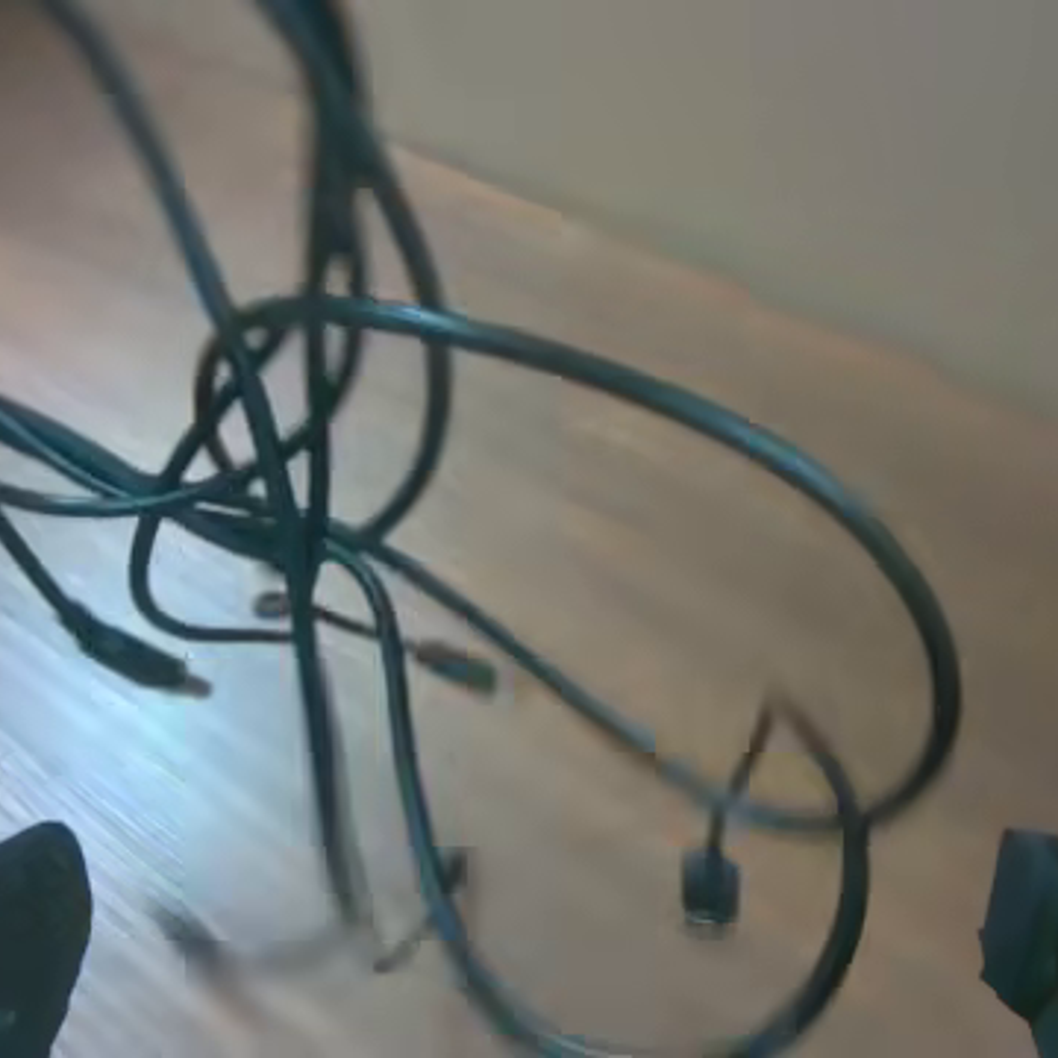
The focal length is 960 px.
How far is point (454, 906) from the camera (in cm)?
39.7
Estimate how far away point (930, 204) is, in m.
0.57
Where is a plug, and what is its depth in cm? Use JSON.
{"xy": [709, 871], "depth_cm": 41.2}
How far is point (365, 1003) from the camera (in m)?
0.37
